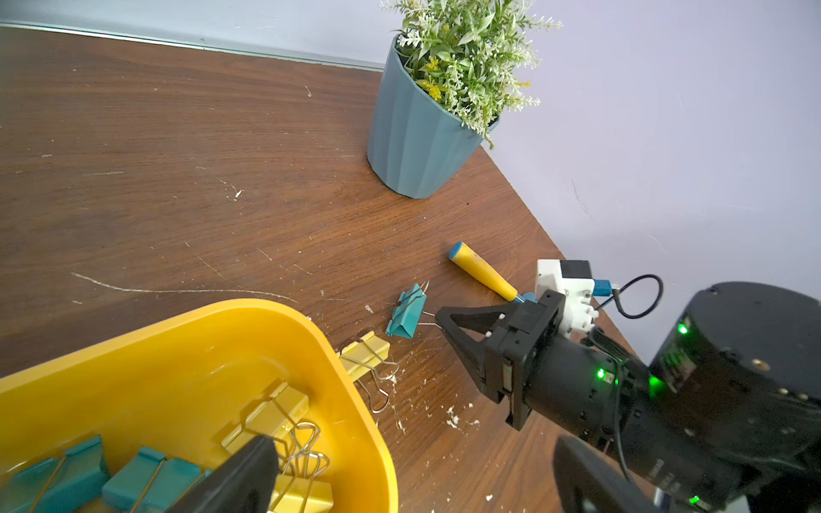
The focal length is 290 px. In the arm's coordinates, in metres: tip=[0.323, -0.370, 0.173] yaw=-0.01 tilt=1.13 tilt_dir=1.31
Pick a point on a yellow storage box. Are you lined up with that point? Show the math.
Yellow storage box: at (222, 319)
Going straight down, the gripper lands at: (316, 468)
Gap right in the image ~ -0.079 m
Gap up in the image ~ 0.065 m
Image right, in the arm's axes = (cos(yaw), sin(yaw)) = (cos(-0.01), sin(-0.01)) = (1.000, -0.010)
Image up, in the arm's axes = (-sin(yaw), cos(yaw)) = (0.010, 1.000)
Move = gap right * image right + gap up * image up = -0.079 * (1.000, -0.010) + 0.065 * (0.010, 1.000) = (-0.078, 0.066) m
Target = tip + move = (0.323, -0.370) + (-0.078, 0.066) = (0.245, -0.304) m
Distance to move = sqrt((-0.078)**2 + 0.066**2) = 0.102 m
Lined up (within 0.02 m)? 0.102 >= 0.02, so no
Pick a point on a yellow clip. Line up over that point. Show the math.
Yellow clip: at (364, 352)
Going straight down, the gripper lands at: (316, 468)
Gap right in the image ~ 0.024 m
Gap up in the image ~ 0.079 m
Image right, in the arm's axes = (cos(yaw), sin(yaw)) = (cos(-0.01), sin(-0.01)) = (1.000, -0.010)
Image up, in the arm's axes = (-sin(yaw), cos(yaw)) = (0.010, 1.000)
Move = gap right * image right + gap up * image up = 0.024 * (1.000, -0.010) + 0.079 * (0.010, 1.000) = (0.025, 0.079) m
Target = tip + move = (0.323, -0.370) + (0.025, 0.079) = (0.348, -0.291) m
Distance to move = sqrt(0.025**2 + 0.079**2) = 0.083 m
Lined up to begin with (within 0.02 m)? 0.083 >= 0.02, so no
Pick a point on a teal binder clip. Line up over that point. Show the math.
Teal binder clip: at (406, 311)
Going straight down, the gripper lands at: (316, 468)
Gap right in the image ~ 0.063 m
Gap up in the image ~ 0.126 m
Image right, in the arm's axes = (cos(yaw), sin(yaw)) = (cos(-0.01), sin(-0.01)) = (1.000, -0.010)
Image up, in the arm's axes = (-sin(yaw), cos(yaw)) = (0.010, 1.000)
Move = gap right * image right + gap up * image up = 0.063 * (1.000, -0.010) + 0.126 * (0.010, 1.000) = (0.064, 0.125) m
Target = tip + move = (0.323, -0.370) + (0.064, 0.125) = (0.387, -0.245) m
Distance to move = sqrt(0.064**2 + 0.125**2) = 0.140 m
Lined up to begin with (within 0.02 m)? 0.140 >= 0.02, so no
